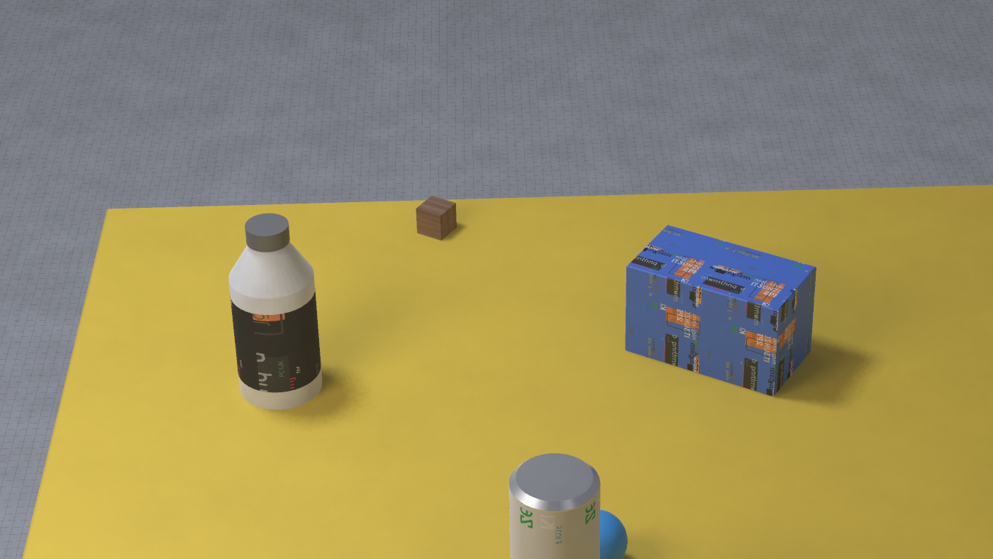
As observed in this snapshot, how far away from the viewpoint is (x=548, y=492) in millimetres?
1286

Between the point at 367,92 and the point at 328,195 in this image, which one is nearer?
the point at 328,195

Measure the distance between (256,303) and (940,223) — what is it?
57.2 centimetres

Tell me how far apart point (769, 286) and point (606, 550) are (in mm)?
262

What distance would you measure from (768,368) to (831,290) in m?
0.15

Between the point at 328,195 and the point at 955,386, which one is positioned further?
the point at 328,195

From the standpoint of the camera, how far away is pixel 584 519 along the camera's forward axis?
1289 mm

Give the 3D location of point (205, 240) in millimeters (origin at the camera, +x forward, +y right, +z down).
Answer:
(1775, -231, -31)

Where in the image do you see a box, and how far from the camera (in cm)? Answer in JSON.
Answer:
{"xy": [720, 309], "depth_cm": 157.1}

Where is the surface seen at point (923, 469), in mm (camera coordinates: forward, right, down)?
(1513, 288, 129)

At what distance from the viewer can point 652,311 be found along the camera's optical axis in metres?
1.60

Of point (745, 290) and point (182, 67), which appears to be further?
point (182, 67)

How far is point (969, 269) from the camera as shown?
1719mm

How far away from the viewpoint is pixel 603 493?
149.8cm

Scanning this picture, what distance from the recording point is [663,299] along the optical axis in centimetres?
159.4

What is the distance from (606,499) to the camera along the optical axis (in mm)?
1493

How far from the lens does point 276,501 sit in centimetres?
149.8

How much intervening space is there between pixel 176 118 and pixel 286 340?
1.74 meters
